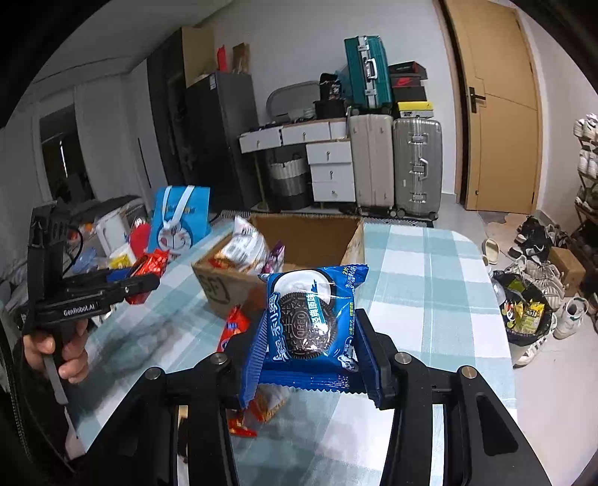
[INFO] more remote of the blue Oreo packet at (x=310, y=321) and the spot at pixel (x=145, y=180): The spot at pixel (x=145, y=180)
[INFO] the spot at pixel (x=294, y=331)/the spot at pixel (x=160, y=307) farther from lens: The spot at pixel (x=160, y=307)
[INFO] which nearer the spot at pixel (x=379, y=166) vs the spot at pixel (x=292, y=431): The spot at pixel (x=292, y=431)
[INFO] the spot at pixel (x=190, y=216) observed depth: 63cm
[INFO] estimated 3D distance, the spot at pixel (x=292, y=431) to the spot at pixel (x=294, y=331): 15cm
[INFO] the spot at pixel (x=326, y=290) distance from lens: 11cm
